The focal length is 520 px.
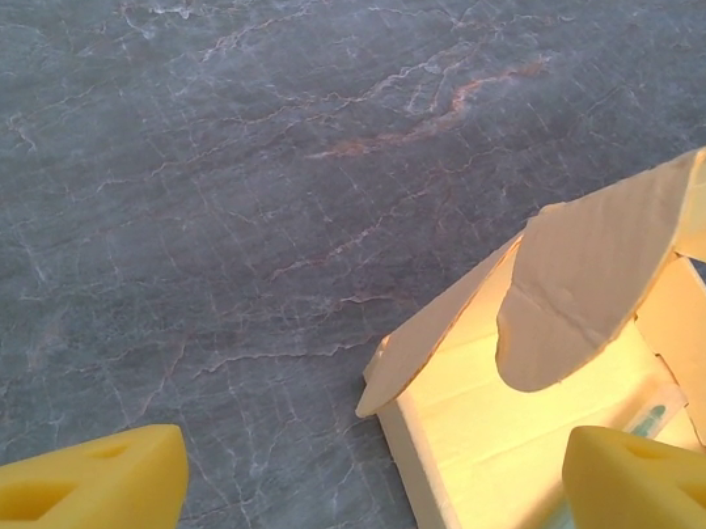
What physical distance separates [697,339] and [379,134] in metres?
0.184

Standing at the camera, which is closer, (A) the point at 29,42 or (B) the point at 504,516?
(B) the point at 504,516

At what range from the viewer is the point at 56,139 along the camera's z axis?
0.795ft

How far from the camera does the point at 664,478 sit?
0.227 ft

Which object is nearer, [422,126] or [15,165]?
[15,165]

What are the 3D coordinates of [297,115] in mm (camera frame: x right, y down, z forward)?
(-29, -79, 274)

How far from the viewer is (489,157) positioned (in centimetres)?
28.6

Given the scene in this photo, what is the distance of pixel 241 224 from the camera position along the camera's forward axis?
24.2cm

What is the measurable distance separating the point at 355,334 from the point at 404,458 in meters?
0.059

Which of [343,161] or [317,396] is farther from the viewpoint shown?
[343,161]

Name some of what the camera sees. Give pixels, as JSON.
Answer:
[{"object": "box", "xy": [519, 389]}]

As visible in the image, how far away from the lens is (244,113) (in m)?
0.268

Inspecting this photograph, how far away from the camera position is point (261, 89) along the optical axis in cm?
27.6

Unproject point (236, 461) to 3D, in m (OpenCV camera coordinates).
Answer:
(-0.045, 0.076, 0.201)

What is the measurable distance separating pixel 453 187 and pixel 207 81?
142mm

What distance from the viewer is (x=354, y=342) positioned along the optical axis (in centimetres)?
22.9

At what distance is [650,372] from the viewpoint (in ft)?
0.811

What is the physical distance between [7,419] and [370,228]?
16.7 centimetres
